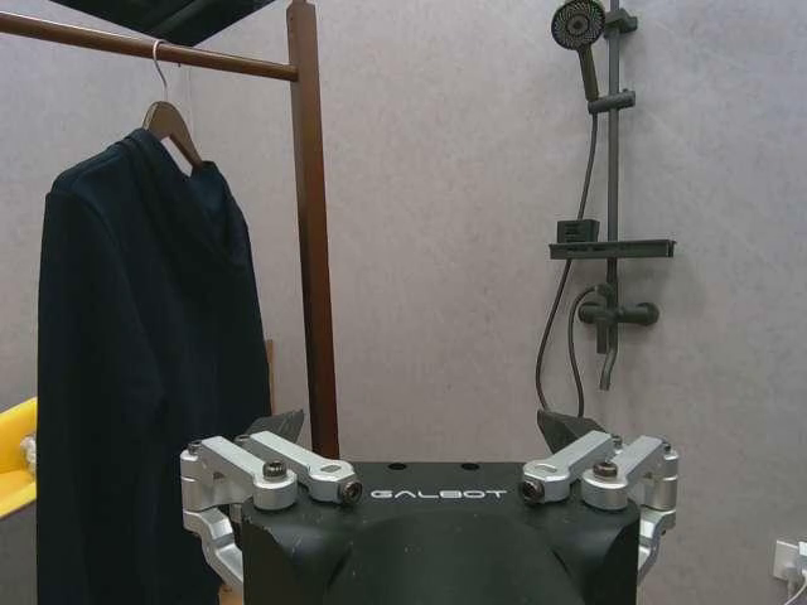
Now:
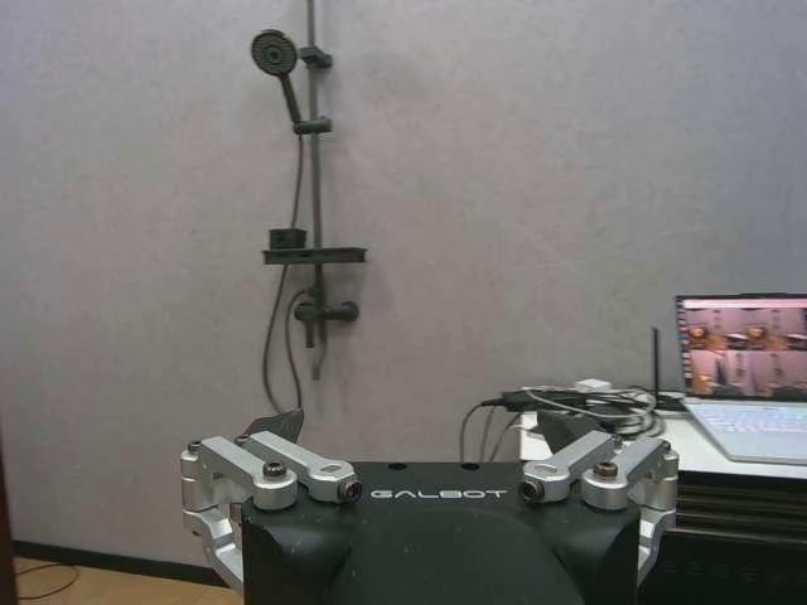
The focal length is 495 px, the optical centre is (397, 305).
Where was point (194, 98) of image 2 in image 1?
[474, 90]
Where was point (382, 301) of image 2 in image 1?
[692, 304]
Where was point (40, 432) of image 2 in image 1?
hidden
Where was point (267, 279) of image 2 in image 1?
[547, 275]
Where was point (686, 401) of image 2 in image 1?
out of view
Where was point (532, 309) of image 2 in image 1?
out of view
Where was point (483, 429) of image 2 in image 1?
out of view
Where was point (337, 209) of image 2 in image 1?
[636, 196]
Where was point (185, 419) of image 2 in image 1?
[450, 414]
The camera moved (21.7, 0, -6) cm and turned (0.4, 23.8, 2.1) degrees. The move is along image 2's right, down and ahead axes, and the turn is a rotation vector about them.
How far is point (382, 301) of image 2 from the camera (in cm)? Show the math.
Match in image 1: (692, 304)
Lens distortion: small
With the camera's turn undone = (692, 304) rotated by (-0.4, -23.8, -2.1) degrees = (458, 302)
Disparity in x = 458 - 382 = 76 px
Pixels from centre = 458 - 397 = 61 px
Depth = (focal length × move right - pixels from centre × move ahead) / disparity = (495 × 21.7 - 61 × (-6)) / 76 = (10741.5 - (-366)) / 76 = 11107.5 / 76 = 146.2 cm
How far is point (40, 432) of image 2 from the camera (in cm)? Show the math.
Match in image 1: hidden, so can't triangulate
Depth by eye ≈ 181.7 cm
